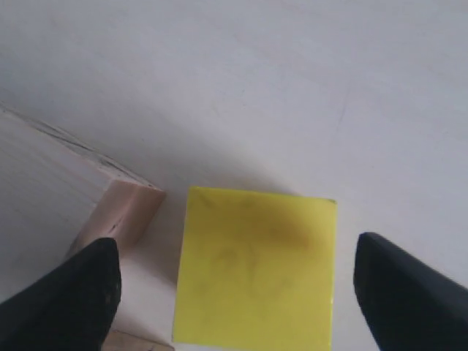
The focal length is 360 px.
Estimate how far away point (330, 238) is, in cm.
13.8
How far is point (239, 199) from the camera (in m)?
0.14
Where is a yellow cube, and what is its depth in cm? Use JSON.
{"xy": [256, 283], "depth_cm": 13.6}
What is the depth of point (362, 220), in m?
0.20
